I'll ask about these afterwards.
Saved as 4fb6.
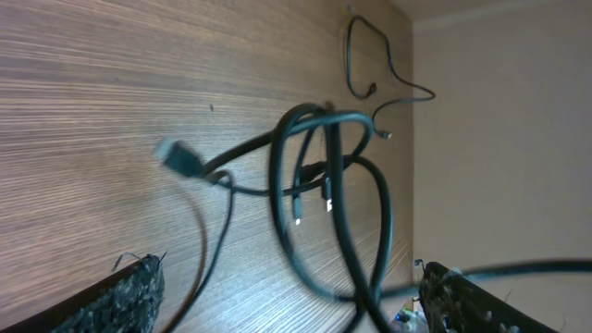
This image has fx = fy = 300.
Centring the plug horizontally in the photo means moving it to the right.
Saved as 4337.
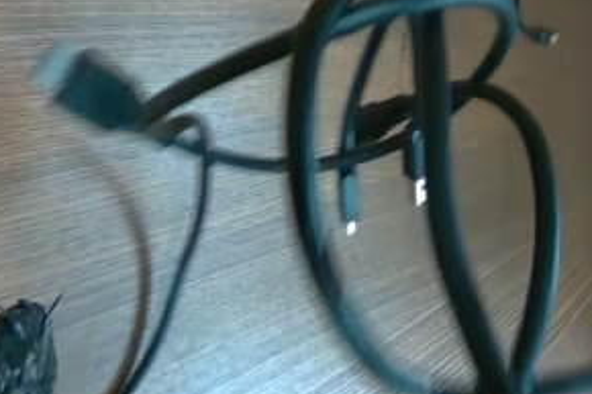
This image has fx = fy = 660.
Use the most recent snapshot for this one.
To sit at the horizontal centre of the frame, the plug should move right.
